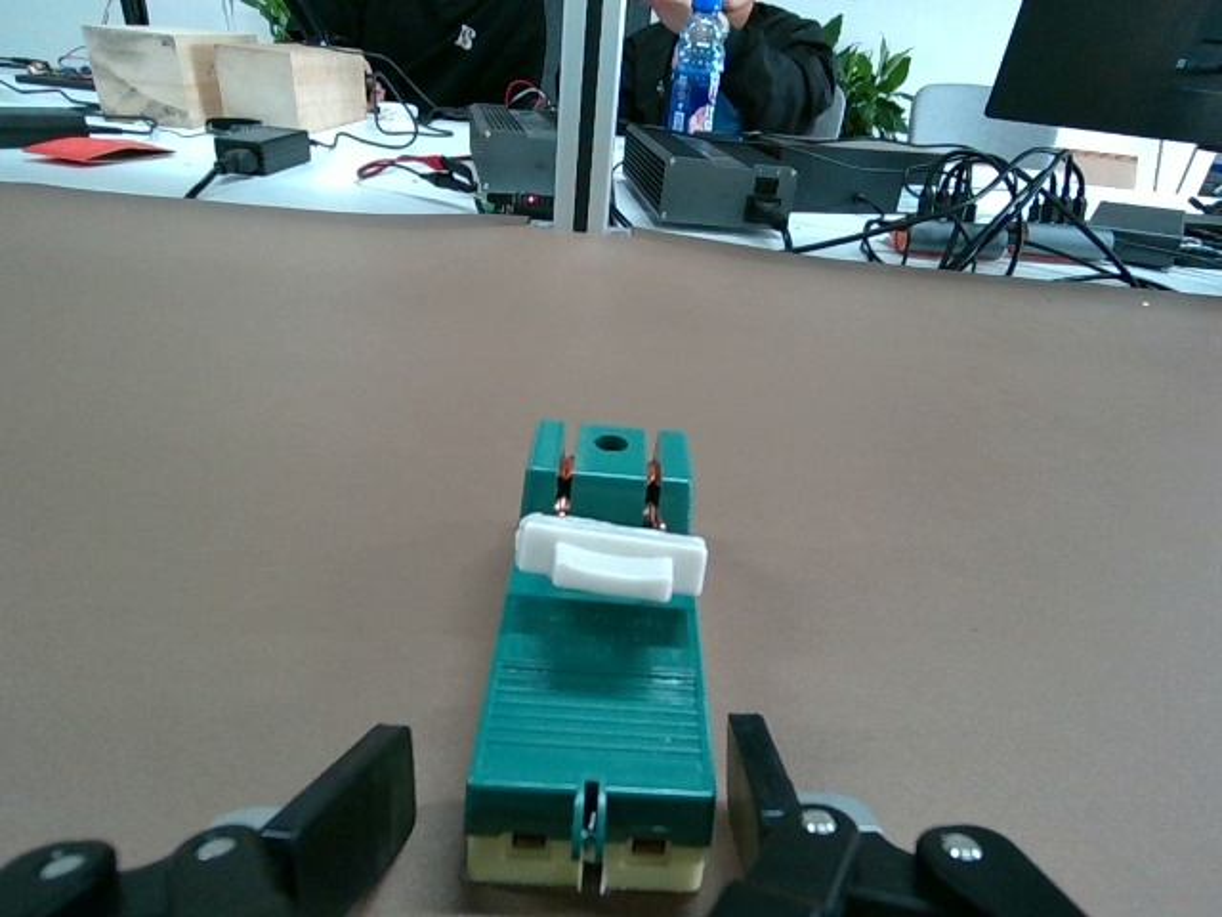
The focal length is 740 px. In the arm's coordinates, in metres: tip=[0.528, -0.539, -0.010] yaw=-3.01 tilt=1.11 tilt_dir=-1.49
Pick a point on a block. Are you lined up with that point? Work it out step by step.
Block: at (594, 667)
Where the gripper would land if lowered straight down: (570, 746)
Gap right in the image ≈ 0.003 m
Gap up in the image ≈ -0.006 m, ignoring height (the point only appears above the landing spot because of the viewpoint)
Image right, in the arm's axes = (cos(yaw), sin(yaw)) = (cos(-3.01), sin(-3.01)) = (-0.991, -0.131)
Image up, in the arm's axes = (-sin(yaw), cos(yaw)) = (0.131, -0.991)
Move = gap right × image right + gap up × image up = 0.003 × (-0.991, -0.131) + (-0.006) × (0.131, -0.991) = (-0.004, 0.006) m
New position = tip + move = (0.528, -0.539) + (-0.004, 0.006) = (0.524, -0.533) m
Distance to move = √((-0.004)² + 0.006²) = 0.007 m
Lined up (within 0.02 m)? 0.007 < 0.02, so yes
